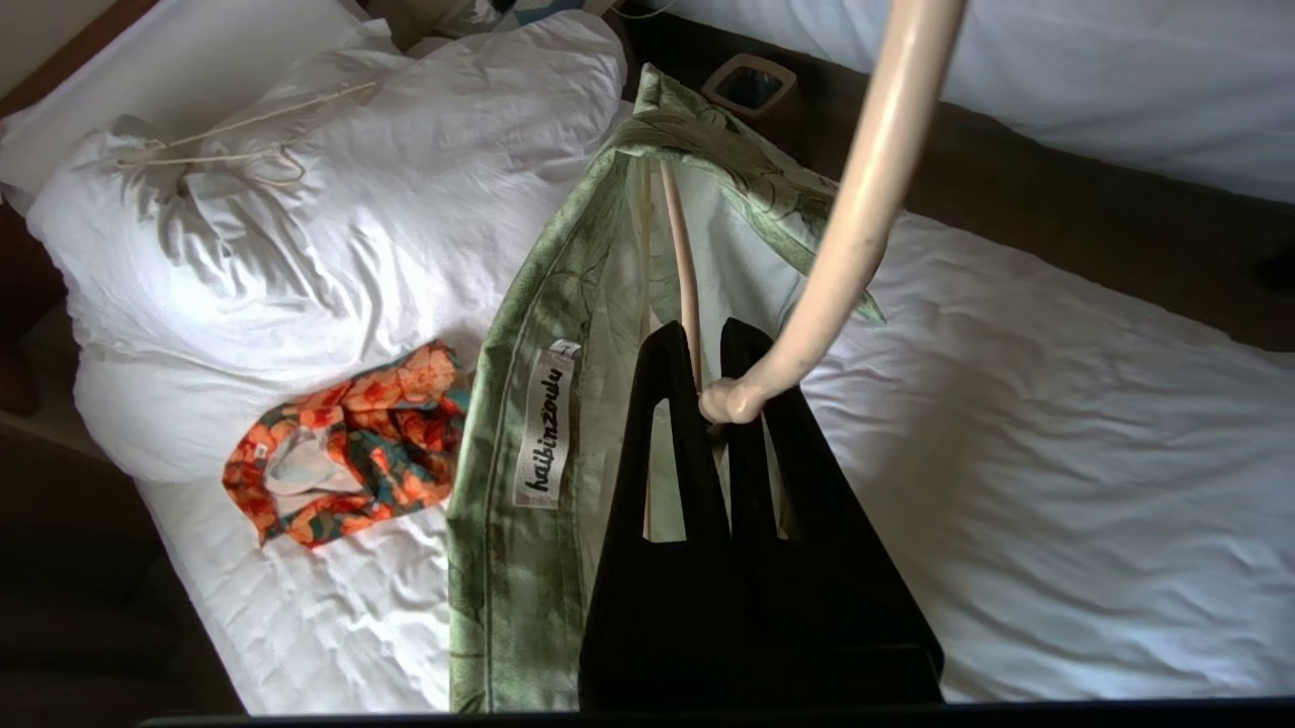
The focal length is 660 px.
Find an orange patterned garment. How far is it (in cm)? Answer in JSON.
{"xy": [344, 455], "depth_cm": 95.0}
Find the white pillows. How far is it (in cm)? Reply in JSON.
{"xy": [304, 202], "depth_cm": 93.9}
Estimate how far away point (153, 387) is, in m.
1.059
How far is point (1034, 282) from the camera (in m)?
0.837
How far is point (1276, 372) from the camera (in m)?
0.706
